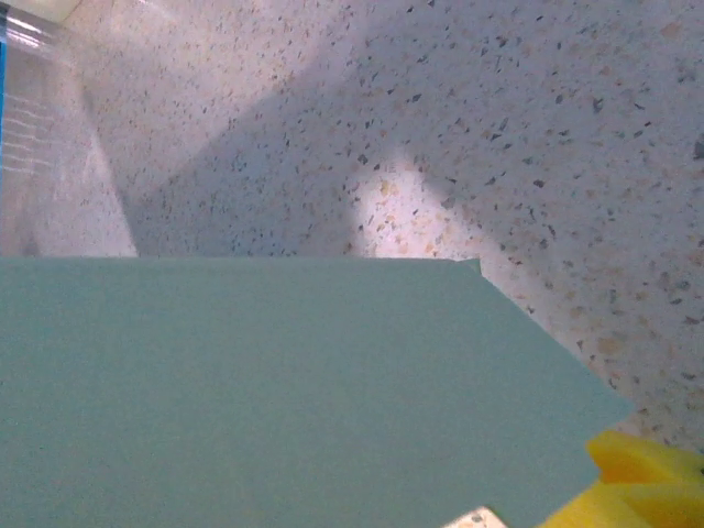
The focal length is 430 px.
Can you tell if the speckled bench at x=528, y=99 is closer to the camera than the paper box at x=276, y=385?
no
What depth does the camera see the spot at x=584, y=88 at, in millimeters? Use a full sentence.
The distance from the camera to the spot at x=584, y=88 is 111 millimeters.
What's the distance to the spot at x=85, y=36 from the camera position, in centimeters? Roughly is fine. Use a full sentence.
Seen from the camera, the spot at x=85, y=36 lies at a depth of 37 centimeters.
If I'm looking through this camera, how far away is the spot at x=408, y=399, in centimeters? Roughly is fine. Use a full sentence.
The spot at x=408, y=399 appears at a camera distance of 8 centimeters.
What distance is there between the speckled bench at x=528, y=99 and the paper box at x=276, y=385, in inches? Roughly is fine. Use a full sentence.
The paper box at x=276, y=385 lies at a distance from the speckled bench at x=528, y=99 of about 4 inches.
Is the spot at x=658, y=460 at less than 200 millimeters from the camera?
yes
